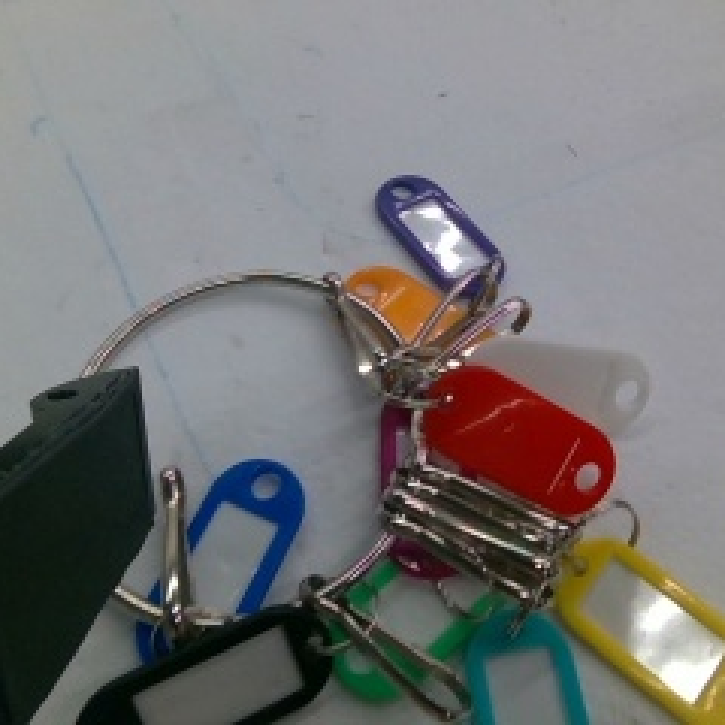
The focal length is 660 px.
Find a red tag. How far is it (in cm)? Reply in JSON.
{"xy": [499, 430], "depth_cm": 14.3}
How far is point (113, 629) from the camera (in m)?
0.132
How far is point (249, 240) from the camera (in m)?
0.184
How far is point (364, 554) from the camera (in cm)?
13.7
